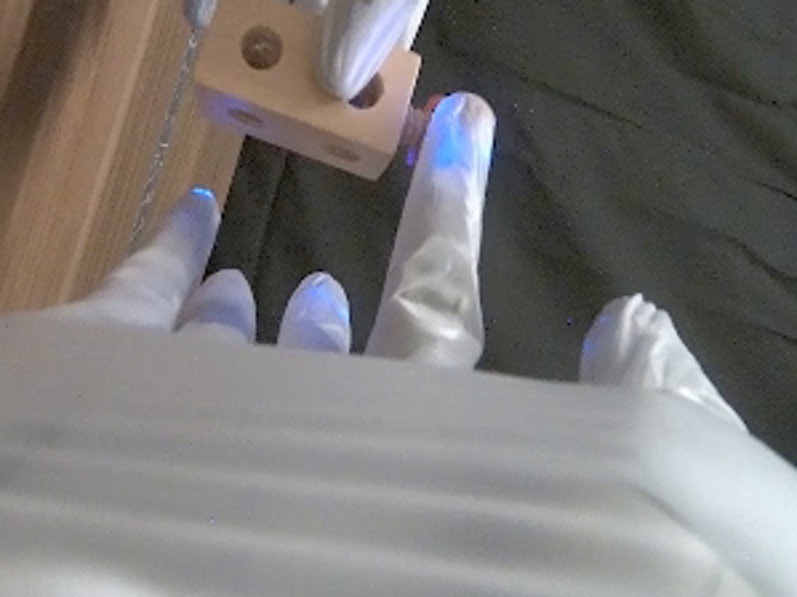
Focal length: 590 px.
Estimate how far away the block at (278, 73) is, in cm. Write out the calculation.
Physical span ≈ 5.5 cm
Edges: (200, 42), (402, 124)
Span in pixels = √((402 − 200)² + (124 − 42)²) = 218 px
Distance = focal length × physical span ÷ span in pixels = 590 × 5.5 ÷ 218 = 14.9 cm
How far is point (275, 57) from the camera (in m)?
0.15
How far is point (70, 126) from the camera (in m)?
0.27
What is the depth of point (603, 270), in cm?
69.1
